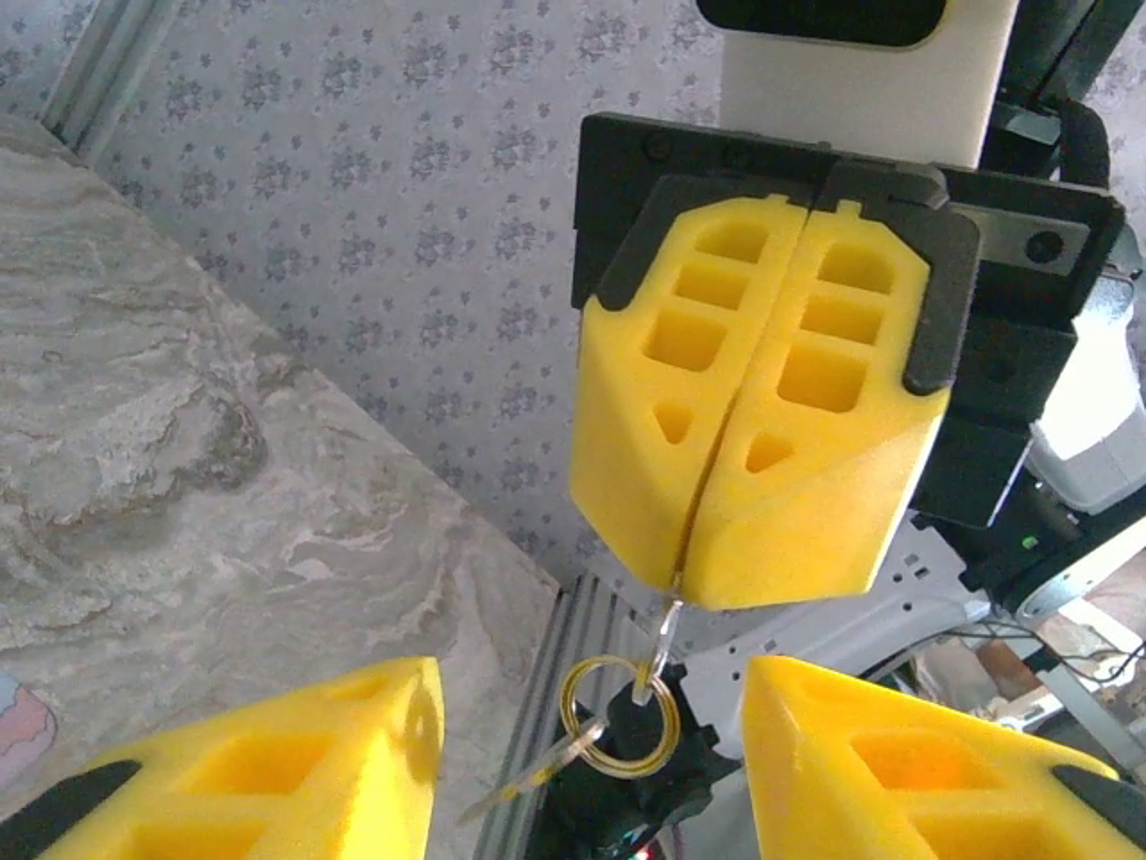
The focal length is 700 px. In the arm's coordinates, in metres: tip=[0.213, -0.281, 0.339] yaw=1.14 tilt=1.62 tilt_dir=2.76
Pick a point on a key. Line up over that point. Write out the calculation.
Key: pixel (550, 765)
Spot straight below the gripper: (583, 690)
Offset right in the picture ≈ 0.195 m (measured parallel to the ground, though from here the point appears left of the landing spot)
Offset up in the picture ≈ 0.273 m (measured parallel to the ground, though from here the point appears below the landing spot)
Picture right, in the arm's axes = (cos(yaw), sin(yaw)) = (cos(1.14), sin(1.14)) = (0.418, 0.909)
Picture up, in the arm's axes = (-sin(yaw), cos(yaw)) = (-0.909, 0.418)
Move = offset right · picture right + offset up · picture up = 0.195 · (0.418, 0.909) + 0.273 · (-0.909, 0.418) = (-0.167, 0.291) m
Goal = tip + move = (0.213, -0.281) + (-0.167, 0.291) = (0.046, 0.010) m
Length of the move = √((-0.167)² + 0.291²) = 0.336 m
Lined up before moving (within 0.02 m)? 0.336 ≥ 0.02, so no
